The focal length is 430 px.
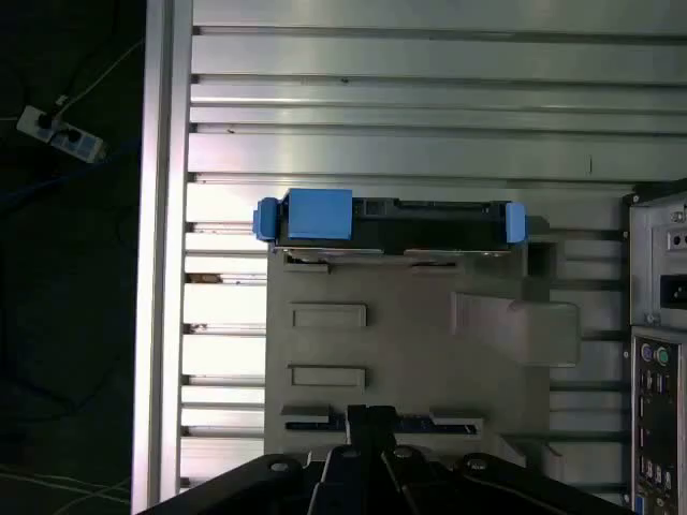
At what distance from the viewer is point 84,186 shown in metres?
1.143

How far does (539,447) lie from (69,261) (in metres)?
1.213

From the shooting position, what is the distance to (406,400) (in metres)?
0.318

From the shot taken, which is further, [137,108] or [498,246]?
[137,108]

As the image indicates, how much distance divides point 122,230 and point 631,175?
3.768 feet

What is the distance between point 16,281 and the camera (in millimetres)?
1131

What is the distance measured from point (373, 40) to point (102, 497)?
1307mm

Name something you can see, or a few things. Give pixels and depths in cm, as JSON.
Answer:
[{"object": "grey fixture plate", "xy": [407, 344], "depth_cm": 31.9}, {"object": "white power strip", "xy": [59, 133], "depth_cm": 112.4}]

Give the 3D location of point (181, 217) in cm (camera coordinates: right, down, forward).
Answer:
(-12.4, -3.5, 33.2)

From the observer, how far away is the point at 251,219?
0.332 meters

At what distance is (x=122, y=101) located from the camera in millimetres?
1154

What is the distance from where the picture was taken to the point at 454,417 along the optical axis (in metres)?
0.298

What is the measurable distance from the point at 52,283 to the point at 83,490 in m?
0.560

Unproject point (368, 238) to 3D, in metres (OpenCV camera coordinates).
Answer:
(0.011, -0.010, 0.177)

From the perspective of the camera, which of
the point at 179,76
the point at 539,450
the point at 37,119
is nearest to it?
the point at 539,450

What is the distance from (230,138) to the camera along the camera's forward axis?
1.097 ft

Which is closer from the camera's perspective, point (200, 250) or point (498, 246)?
point (498, 246)

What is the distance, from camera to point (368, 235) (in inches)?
6.96
